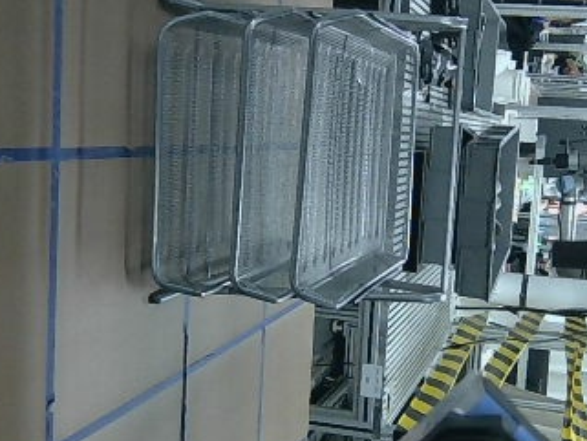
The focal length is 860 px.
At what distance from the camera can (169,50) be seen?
0.781 meters

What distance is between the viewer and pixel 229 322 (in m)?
1.032

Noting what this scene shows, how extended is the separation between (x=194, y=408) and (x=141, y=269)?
0.736 feet

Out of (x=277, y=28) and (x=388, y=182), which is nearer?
(x=277, y=28)

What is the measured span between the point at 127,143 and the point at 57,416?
0.234 m

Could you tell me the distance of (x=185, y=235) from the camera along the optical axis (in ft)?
2.720

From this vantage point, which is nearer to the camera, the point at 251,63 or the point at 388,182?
the point at 251,63

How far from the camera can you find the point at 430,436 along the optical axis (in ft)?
0.581

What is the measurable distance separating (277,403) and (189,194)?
0.515m

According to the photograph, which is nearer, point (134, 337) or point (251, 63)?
point (251, 63)

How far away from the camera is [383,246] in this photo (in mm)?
1000

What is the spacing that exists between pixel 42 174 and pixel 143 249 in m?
0.180

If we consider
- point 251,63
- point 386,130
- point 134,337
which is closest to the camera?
point 251,63

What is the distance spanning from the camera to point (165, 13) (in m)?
0.798

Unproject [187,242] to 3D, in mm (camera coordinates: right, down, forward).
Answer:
(-99, 21, 831)

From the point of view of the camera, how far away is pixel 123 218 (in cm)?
77.2

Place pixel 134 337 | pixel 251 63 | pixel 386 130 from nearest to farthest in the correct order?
pixel 251 63 → pixel 134 337 → pixel 386 130

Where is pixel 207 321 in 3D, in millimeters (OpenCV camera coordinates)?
(-94, 111, 964)

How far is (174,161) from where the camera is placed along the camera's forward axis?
81.0 centimetres

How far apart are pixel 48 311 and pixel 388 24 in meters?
0.410

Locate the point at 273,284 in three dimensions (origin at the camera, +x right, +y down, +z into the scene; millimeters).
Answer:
(-18, 60, 812)

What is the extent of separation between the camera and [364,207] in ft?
3.101

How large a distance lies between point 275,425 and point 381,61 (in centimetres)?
58.5
